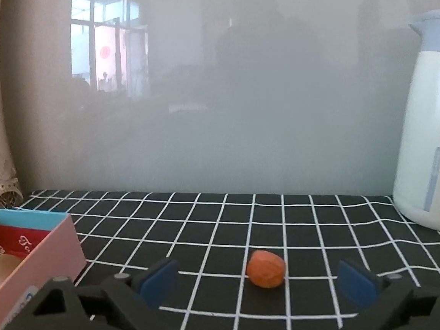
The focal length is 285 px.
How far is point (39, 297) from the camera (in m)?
0.064
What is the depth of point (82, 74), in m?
0.373
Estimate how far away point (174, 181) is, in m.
0.428
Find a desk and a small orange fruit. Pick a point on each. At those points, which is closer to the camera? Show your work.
Desk: at (380, 241), depth ≈ 28.5 cm
Small orange fruit: at (266, 273), depth ≈ 22.1 cm
Compare the depths: 22.1 < 28.5
Answer: small orange fruit
